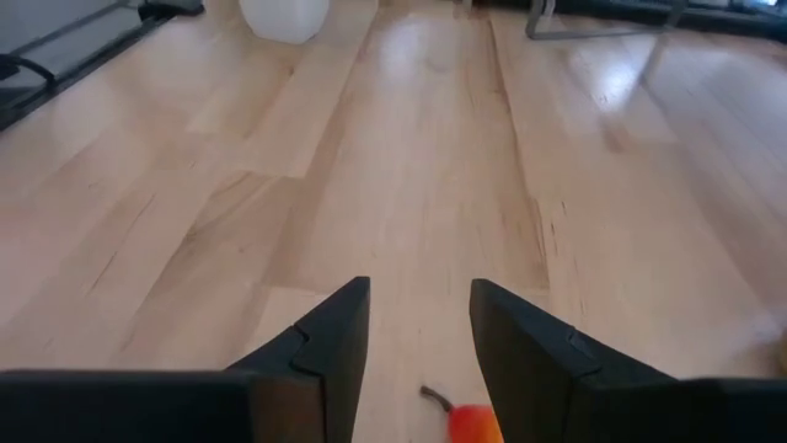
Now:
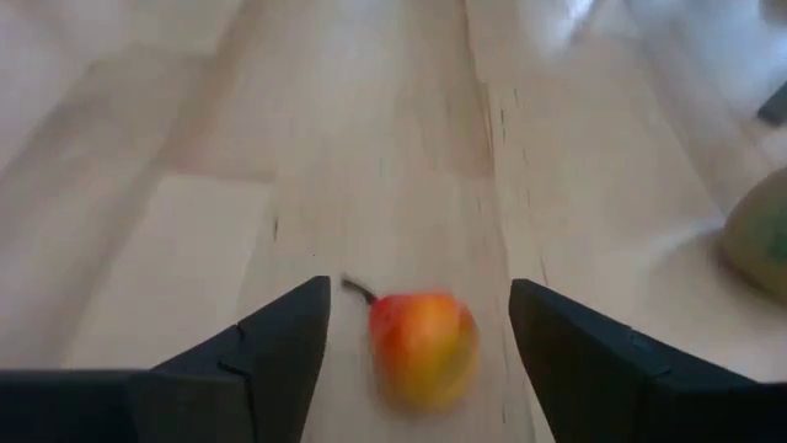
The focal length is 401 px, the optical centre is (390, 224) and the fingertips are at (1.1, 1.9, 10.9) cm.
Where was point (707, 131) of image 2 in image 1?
[752, 235]
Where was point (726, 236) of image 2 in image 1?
[780, 346]
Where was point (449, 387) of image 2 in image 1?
out of view
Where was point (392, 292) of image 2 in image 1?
[468, 400]
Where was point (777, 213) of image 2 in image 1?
out of view
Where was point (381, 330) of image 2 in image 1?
[462, 439]
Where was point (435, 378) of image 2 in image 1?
out of view
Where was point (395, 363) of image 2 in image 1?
out of view
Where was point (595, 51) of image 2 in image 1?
[637, 158]
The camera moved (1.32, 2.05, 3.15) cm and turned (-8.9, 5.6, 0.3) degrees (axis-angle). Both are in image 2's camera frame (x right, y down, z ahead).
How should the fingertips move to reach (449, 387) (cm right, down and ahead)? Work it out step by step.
Match in image 1: out of view, so can't triangulate
Depth by eye ≈ 10.3 cm
Right of the camera = (x − centre x) × depth ÷ focal length = (449 − 390) × 10.3 ÷ 401 = 1.5 cm
Down from the camera = (y − centre y) × depth ÷ focal length = (387 − 224) × 10.3 ÷ 401 = 4.2 cm
From the fingertips = (right, down, depth) − fingertips = (1.5, 4.2, 10.3) − (1.1, 1.9, 10.9) = (0.4, 2.3, -0.6) cm
Between the fingers? no
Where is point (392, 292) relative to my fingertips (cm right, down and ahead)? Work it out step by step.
Match in image 1: (468, 400)
Lens distortion: small
With the camera's turn undone = (468, 400) rotated by (8.9, -5.6, -0.3) degrees = (426, 328)
Shift in y = 328 − 292 = 36 px
Pixels from centre = 328 − 224 = 104 px
Depth = (focal length × move down − pixels from centre × move ahead) ÷ shift = (401 × 2.05 − 104 × 3.15) ÷ 36 = (822.05 − 327.6) ÷ 36 = 494.45 ÷ 36 = 13.7 cm
Right of the camera = (x − centre x) × depth ÷ focal length = (392 − 390) × 13.7 ÷ 401 = 0.1 cm
Down from the camera = (y − centre y) × depth ÷ focal length = (292 − 224) × 13.7 ÷ 401 = 2.3 cm
From the fingertips = (right, down, depth) − fingertips = (0.1, 2.3, 13.7) − (1.1, 1.9, 10.9) = (-1.0, 0.4, 2.8) cm
Between the fingers? no
